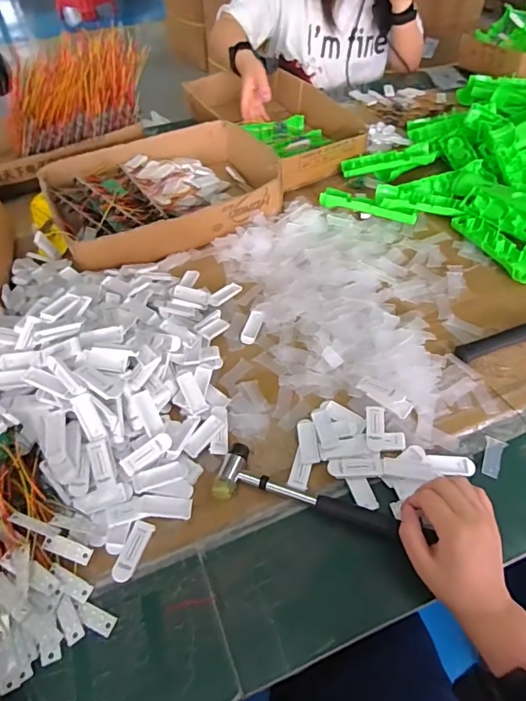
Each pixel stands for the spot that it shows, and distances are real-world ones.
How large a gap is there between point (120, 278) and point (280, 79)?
0.730 metres

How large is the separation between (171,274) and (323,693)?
600 mm

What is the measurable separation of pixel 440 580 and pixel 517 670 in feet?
0.268

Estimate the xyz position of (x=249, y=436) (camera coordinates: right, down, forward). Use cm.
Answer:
(-1.6, 10.0, 54.5)

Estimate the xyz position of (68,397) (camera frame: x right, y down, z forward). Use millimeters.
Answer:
(-211, 51, 505)

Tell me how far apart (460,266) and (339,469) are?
40.6 centimetres

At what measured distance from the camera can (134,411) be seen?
53.0 cm

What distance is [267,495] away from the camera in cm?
50.0

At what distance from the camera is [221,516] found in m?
0.492

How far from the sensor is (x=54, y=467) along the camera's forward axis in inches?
19.00

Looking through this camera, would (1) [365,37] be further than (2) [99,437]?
Yes

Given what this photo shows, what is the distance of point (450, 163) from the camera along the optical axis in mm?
885

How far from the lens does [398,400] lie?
539 millimetres

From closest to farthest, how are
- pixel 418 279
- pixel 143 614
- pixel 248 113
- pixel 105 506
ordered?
pixel 143 614, pixel 105 506, pixel 418 279, pixel 248 113

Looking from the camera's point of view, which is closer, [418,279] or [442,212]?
[418,279]

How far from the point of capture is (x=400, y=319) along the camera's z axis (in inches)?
24.74

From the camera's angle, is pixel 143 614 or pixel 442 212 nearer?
pixel 143 614

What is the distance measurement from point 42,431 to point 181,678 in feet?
0.915

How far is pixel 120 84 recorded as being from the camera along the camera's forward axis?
35.00 inches

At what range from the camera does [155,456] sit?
516 mm

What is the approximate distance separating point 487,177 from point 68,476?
818mm

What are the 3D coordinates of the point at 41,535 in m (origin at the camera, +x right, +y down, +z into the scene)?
(-0.211, 0.176, 0.444)

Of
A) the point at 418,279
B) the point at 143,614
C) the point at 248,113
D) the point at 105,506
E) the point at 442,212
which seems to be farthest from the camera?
the point at 248,113
